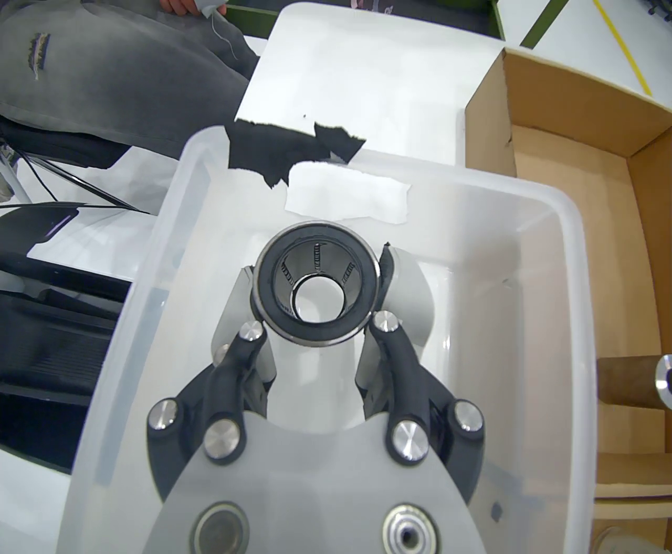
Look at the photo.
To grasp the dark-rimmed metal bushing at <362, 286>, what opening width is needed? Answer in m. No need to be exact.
roughly 0.05 metres
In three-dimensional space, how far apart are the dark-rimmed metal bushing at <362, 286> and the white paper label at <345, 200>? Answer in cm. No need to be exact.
Around 7 centimetres.
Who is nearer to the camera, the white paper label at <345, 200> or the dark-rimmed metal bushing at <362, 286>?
The dark-rimmed metal bushing is nearer.
